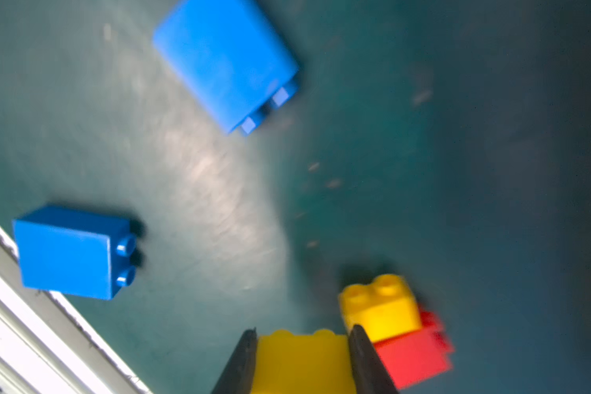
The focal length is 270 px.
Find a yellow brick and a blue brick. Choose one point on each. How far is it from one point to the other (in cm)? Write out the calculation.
Yellow brick: pixel (380, 305), depth ≈ 12.8 cm
Blue brick: pixel (75, 246), depth ≈ 11.2 cm
Gap across the image ≈ 13.7 cm
Depth gap = 12.8 − 11.2 = 1.6 cm
Total distance = √(gap across the image² + depth gap²) = √(13.7² + 1.6²) = 13.8 cm
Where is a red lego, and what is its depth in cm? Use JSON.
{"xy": [414, 353], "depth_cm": 13.8}
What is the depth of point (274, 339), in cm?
9.0
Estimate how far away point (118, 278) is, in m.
0.121
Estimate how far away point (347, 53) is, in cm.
10.5
